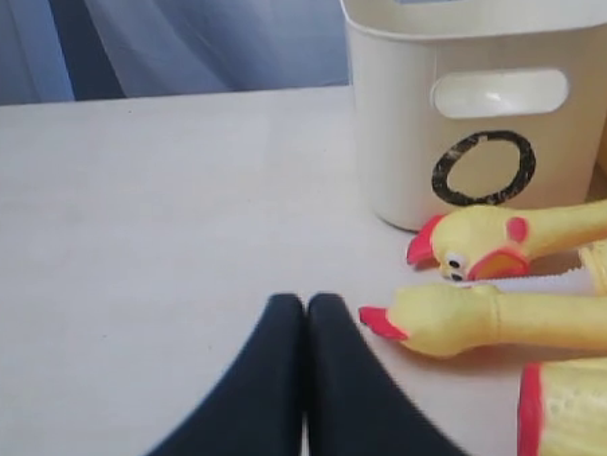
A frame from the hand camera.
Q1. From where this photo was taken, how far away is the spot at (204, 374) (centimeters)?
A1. 36.8 cm.

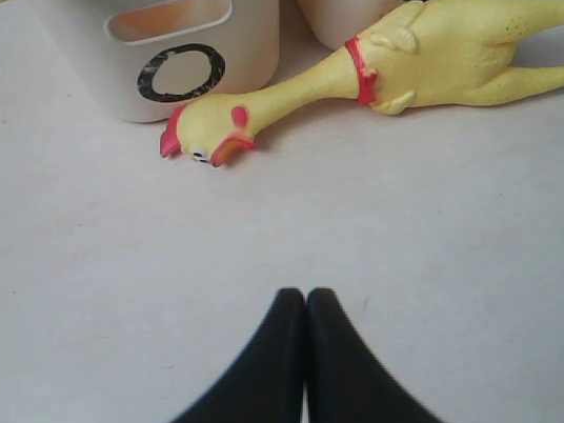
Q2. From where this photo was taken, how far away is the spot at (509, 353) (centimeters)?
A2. 32.2 cm.

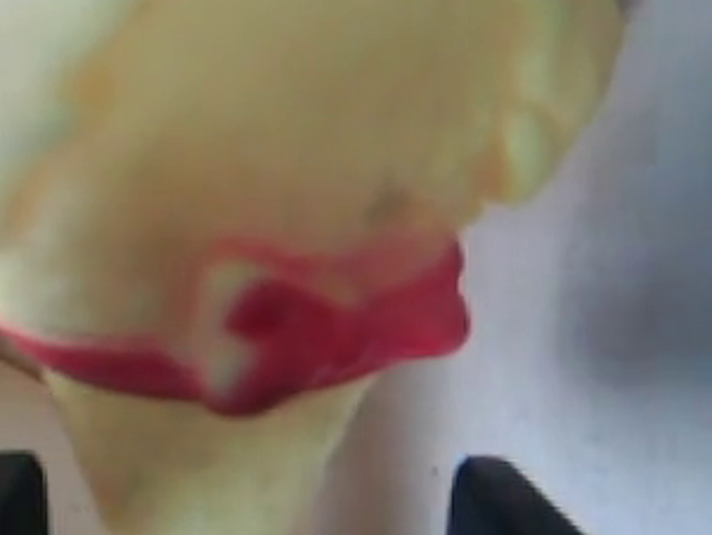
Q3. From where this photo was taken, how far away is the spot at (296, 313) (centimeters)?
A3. 8.9 cm.

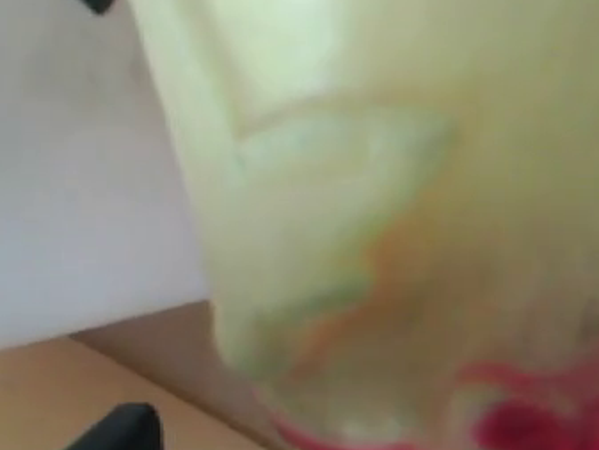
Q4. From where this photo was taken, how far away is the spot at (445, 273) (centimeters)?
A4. 8.0 cm.

